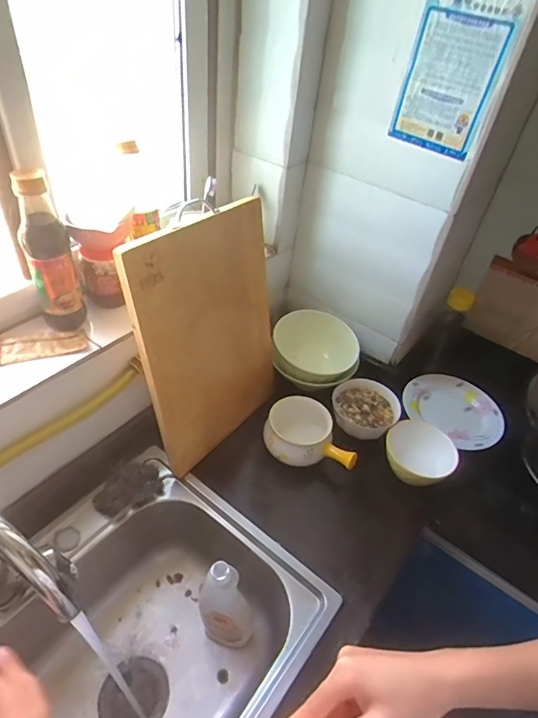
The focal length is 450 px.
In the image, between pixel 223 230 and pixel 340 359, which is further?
pixel 340 359

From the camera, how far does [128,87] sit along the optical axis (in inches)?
32.19

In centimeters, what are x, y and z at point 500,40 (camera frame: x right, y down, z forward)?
(33.3, -45.9, 64.3)

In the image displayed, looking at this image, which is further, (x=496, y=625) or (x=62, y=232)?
(x=496, y=625)

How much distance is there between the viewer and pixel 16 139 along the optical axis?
0.583 metres

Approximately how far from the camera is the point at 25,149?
595 millimetres

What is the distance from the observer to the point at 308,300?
113.5cm

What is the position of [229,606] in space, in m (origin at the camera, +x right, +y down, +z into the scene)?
(-0.062, 0.392, 0.708)

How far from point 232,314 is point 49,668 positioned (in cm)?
66.4

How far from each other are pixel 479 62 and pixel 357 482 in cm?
73.8

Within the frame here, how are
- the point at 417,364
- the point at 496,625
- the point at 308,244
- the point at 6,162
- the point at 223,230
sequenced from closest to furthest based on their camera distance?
the point at 6,162
the point at 223,230
the point at 496,625
the point at 308,244
the point at 417,364

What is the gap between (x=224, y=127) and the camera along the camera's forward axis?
0.897 metres

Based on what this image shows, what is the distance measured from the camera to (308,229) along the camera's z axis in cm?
101.4

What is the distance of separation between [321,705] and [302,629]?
349mm

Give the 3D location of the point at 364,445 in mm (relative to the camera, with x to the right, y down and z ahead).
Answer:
(197, 179, 917)

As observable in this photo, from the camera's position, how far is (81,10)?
781mm

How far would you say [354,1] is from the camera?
788 millimetres

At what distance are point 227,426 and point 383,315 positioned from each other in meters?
0.442

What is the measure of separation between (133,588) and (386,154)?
3.181 feet

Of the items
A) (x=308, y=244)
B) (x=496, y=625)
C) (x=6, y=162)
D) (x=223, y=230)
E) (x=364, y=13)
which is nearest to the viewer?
(x=6, y=162)

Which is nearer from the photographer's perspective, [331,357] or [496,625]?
[496,625]

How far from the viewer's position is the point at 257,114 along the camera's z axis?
38.50 inches

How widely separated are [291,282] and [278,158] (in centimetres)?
31.0
